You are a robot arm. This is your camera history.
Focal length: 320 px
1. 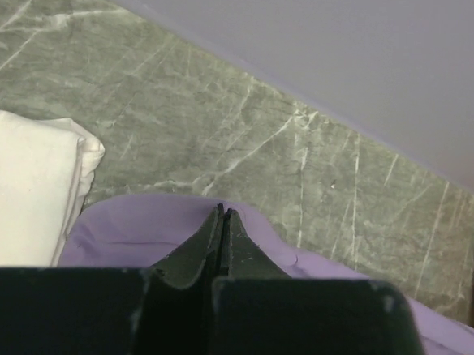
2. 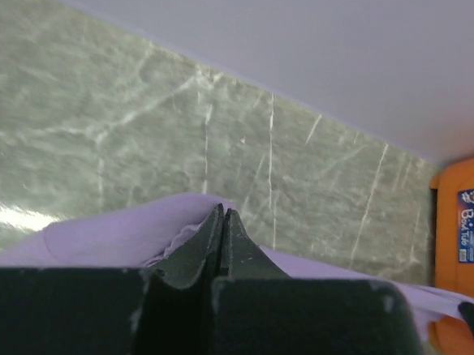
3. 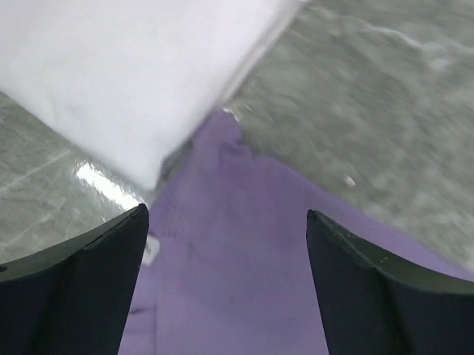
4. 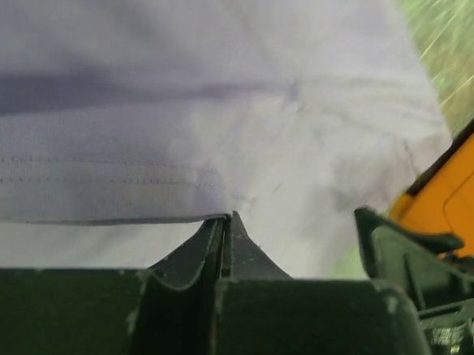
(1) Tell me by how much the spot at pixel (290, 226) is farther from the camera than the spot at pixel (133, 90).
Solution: Approximately 0.199 m.
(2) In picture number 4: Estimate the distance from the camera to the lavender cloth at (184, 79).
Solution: I'd estimate 0.168 m.
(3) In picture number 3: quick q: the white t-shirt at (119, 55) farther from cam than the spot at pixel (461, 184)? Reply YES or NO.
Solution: NO.
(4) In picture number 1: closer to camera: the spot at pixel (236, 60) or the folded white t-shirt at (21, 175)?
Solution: The folded white t-shirt at (21, 175) is closest.
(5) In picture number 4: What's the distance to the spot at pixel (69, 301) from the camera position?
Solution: The depth is 0.032 m.
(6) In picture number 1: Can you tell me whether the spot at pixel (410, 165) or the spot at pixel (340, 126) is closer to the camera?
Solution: Pretty sure it's the spot at pixel (340, 126).
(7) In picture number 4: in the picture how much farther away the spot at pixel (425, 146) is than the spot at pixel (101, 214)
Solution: That's about 0.271 m.
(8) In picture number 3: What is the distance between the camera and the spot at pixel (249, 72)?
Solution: It's roughly 0.242 m from the lens.
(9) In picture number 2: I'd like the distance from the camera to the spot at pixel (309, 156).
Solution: The depth is 0.498 m.
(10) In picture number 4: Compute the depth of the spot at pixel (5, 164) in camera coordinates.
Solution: 0.141 m.
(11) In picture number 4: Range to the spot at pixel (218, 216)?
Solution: 0.132 m or so.
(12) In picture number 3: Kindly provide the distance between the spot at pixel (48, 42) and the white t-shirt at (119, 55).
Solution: Somewhere around 0.046 m.
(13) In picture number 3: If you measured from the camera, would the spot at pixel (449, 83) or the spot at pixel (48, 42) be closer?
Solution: Looks like the spot at pixel (48, 42).
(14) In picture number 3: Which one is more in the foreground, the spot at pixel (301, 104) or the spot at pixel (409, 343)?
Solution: That would be the spot at pixel (409, 343).
